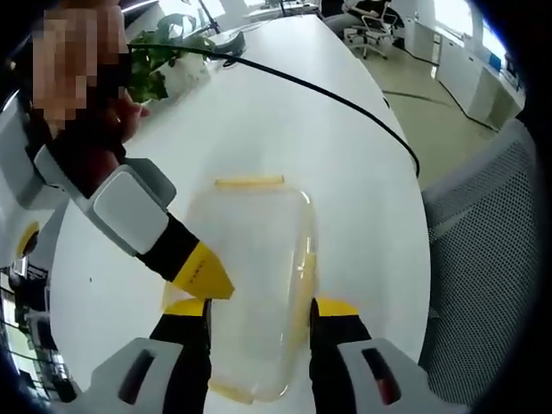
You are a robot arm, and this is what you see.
### What's the camera depth reading for the white tabletop at (363, 199)? No need to be exact.
0.20 m

### What's the camera depth reading for the point at (393, 87)? No need to be exact.
1.35 m

### What's the camera depth reading for the point at (406, 167)? No need to be exact.
0.21 m

### What's the camera depth reading for the point at (250, 296)? No need to be exact.
0.19 m

